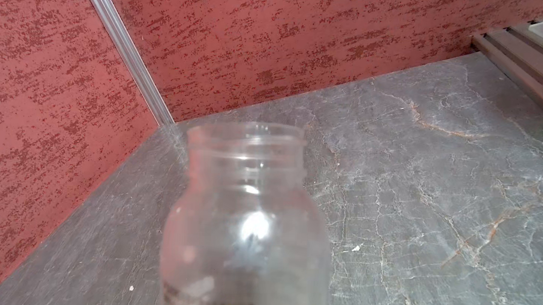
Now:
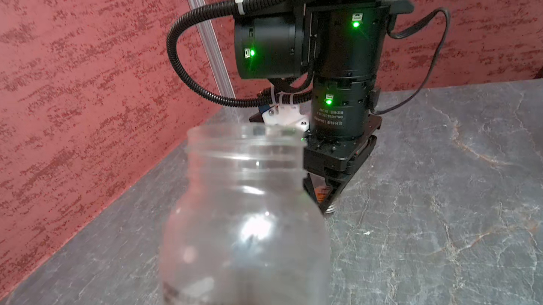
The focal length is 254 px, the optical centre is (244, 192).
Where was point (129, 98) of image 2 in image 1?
[27, 129]
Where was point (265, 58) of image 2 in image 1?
moved
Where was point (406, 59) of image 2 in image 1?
[343, 52]
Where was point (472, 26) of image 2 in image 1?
[401, 10]
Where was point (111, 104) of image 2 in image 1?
[0, 139]
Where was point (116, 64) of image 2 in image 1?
[1, 88]
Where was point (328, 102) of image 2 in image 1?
moved
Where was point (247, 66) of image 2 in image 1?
moved
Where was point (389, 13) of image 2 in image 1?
moved
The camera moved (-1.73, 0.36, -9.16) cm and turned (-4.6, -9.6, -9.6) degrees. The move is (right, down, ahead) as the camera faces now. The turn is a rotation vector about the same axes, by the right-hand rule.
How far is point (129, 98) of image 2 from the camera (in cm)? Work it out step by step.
Same point in image 1: (27, 129)
Lens distortion: small, but non-square pixels can throw off triangulation
Estimated depth ≈ 60.5 cm
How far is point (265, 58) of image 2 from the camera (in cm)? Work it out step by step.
Same point in image 1: it moved, so can't triangulate
Estimated depth ≈ 21.6 cm
